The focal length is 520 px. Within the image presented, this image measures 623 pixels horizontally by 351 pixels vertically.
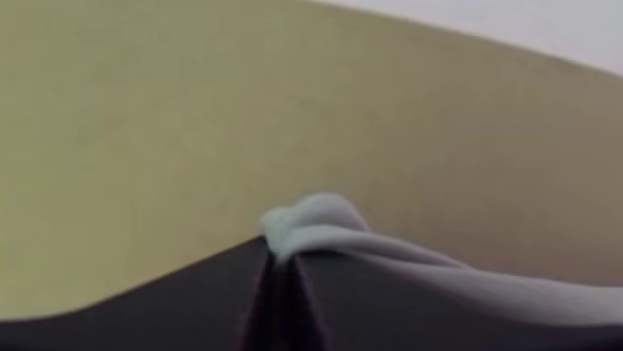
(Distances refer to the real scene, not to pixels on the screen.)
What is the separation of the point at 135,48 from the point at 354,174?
188mm

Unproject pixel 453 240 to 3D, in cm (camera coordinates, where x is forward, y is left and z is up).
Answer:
(32.0, -9.0, -4.3)

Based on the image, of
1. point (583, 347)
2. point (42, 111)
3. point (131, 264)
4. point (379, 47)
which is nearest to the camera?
point (583, 347)

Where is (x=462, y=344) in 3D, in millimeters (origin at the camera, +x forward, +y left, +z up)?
(48, -15, -17)

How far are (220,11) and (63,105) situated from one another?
16.6 cm

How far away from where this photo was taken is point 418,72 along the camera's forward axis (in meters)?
0.426

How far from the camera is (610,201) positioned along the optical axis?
1.248 ft

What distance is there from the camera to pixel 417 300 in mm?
65

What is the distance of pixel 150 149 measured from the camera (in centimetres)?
31.1

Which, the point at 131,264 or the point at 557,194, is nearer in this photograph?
the point at 131,264

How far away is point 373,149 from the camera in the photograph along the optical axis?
1.168ft

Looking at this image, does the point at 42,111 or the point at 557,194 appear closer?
the point at 42,111

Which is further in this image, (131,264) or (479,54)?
(479,54)

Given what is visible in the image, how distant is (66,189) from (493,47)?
0.409m

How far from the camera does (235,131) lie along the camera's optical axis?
0.336 metres

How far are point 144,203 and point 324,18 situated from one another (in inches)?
9.78

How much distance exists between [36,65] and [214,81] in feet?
0.437

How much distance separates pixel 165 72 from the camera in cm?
35.6

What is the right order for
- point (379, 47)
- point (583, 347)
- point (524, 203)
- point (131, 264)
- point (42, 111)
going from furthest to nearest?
point (379, 47)
point (524, 203)
point (42, 111)
point (131, 264)
point (583, 347)

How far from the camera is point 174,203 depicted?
29.1 cm

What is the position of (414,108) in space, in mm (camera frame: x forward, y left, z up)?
(395, -80, 51)

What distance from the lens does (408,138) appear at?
1.219 feet

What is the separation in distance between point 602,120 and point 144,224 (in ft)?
1.397
